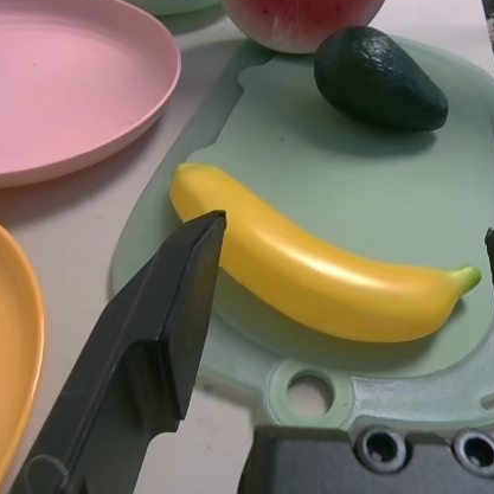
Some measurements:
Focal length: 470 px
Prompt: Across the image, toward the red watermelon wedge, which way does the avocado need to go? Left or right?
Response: Left

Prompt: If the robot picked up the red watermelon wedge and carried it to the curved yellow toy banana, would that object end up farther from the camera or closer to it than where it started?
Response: Closer

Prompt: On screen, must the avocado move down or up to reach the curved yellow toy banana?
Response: Down

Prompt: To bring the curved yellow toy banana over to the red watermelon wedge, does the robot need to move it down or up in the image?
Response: Up

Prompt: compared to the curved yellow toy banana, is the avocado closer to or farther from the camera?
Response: Farther

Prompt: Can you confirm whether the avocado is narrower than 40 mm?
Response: No

